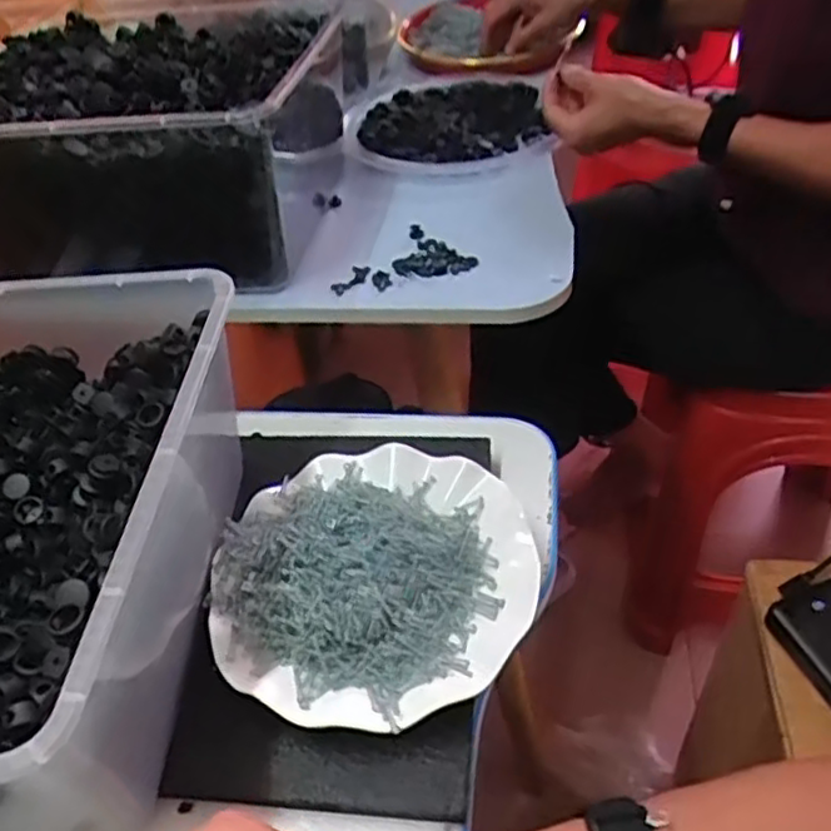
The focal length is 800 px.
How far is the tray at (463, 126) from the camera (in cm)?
82.0
